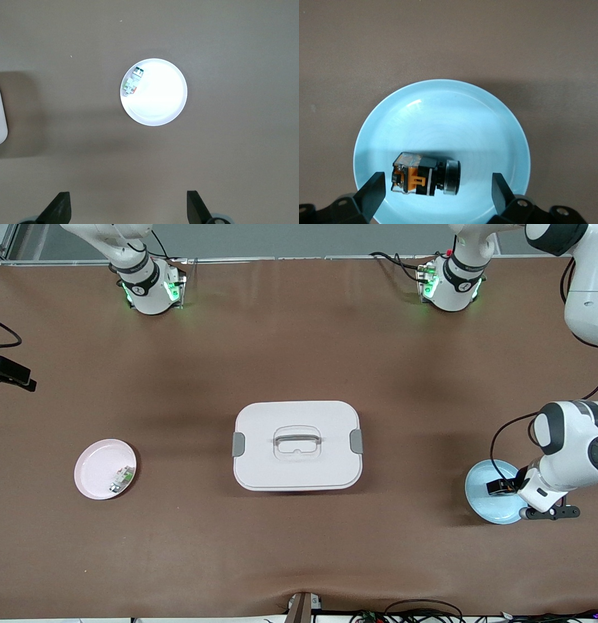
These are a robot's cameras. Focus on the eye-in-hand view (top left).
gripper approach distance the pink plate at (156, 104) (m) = 0.41
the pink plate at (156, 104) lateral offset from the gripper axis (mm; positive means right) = +56
